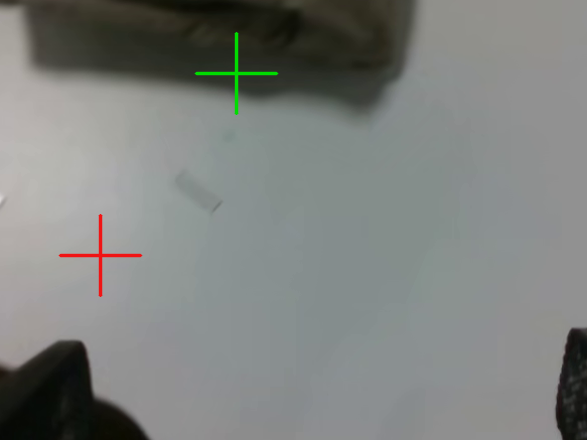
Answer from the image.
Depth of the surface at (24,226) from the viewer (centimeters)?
It's 35.3 cm away.
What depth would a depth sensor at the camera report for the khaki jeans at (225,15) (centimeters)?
Roughly 33.0 cm.
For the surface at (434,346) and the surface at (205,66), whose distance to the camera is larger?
That's the surface at (205,66).
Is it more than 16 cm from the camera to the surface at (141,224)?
Yes.
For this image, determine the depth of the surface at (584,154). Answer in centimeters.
I'd estimate 35.6 cm.
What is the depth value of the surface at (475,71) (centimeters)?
It's roughly 37.2 cm from the lens.
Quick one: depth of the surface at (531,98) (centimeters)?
The camera is 36.6 cm from the surface at (531,98).
